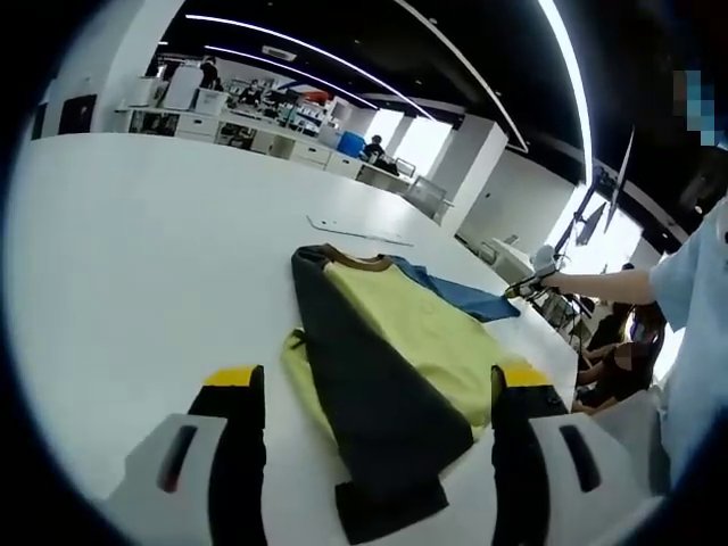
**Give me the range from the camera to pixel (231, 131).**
approx. 332.5 centimeters

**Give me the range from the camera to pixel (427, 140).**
approx. 513.8 centimeters

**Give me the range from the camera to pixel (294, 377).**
approx. 17.8 centimeters

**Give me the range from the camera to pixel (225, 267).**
approx. 24.7 centimeters

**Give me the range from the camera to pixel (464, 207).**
approx. 436.0 centimeters

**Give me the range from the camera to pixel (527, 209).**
approx. 403.9 centimeters

